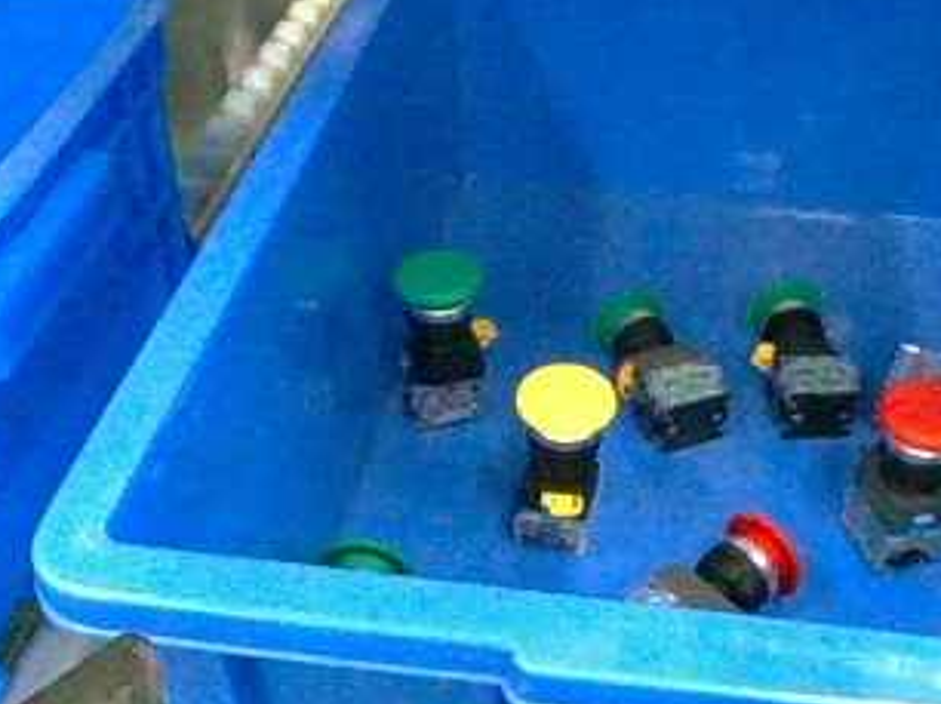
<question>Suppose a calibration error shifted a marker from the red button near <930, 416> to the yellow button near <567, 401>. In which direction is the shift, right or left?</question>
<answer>Left</answer>
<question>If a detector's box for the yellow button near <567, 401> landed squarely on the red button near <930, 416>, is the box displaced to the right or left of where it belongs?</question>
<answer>Right</answer>
